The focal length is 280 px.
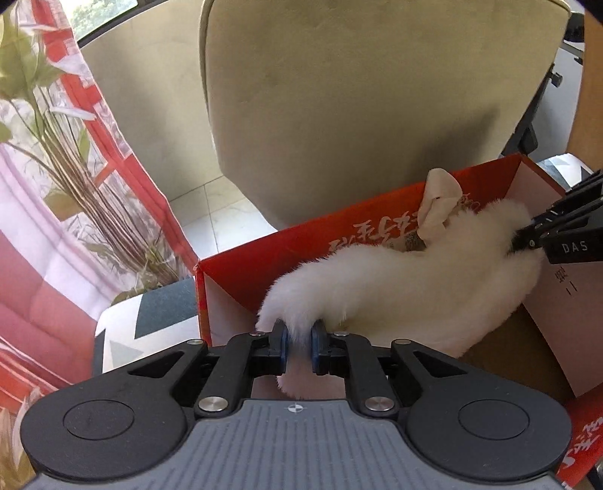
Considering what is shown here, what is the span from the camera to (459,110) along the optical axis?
208 mm

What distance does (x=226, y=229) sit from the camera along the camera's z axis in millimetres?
1219

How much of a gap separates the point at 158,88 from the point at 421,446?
56.39 inches

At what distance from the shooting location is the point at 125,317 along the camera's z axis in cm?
33.4

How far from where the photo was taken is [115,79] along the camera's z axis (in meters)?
0.894

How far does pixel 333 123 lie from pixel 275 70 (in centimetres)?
7.0

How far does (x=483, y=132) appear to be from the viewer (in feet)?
0.821

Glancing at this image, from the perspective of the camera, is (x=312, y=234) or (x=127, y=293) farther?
(x=127, y=293)

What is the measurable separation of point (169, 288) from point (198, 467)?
0.348m

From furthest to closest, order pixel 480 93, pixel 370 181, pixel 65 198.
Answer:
pixel 65 198 → pixel 370 181 → pixel 480 93

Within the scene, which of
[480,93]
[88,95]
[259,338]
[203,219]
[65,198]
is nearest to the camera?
[259,338]

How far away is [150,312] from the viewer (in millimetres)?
331

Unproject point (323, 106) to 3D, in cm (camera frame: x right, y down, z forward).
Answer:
(2.0, -11.3, 19.4)

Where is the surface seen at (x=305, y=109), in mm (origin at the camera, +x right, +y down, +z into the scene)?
(6, -111, 195)

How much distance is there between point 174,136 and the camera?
123.1cm

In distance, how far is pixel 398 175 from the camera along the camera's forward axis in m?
0.286

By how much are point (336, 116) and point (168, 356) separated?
202 millimetres

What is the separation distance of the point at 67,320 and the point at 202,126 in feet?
4.018

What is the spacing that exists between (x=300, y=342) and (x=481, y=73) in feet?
0.849

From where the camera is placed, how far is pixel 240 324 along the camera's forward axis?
0.662 feet

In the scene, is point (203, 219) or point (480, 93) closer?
point (480, 93)

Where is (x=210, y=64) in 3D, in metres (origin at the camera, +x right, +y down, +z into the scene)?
(-0.061, -0.133, 0.158)

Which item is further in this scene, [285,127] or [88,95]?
[88,95]
